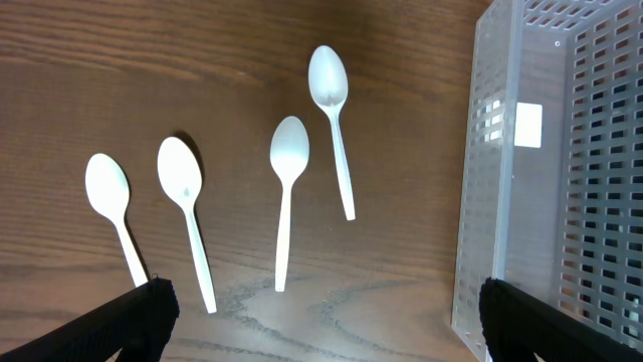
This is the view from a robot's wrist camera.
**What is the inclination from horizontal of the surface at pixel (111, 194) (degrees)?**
About 6°.

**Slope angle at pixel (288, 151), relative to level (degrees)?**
About 5°.

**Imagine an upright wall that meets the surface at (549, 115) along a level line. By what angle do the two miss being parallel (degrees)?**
About 89°.

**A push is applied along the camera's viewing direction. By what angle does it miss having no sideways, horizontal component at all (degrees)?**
About 4°.

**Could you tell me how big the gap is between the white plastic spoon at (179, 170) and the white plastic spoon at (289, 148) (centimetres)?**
About 5.8 cm.

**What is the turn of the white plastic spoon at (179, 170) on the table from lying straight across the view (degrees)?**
About 79°.

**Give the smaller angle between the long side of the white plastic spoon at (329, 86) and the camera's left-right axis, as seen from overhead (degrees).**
About 82°.

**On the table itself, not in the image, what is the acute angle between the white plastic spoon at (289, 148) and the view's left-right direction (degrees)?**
About 90°.

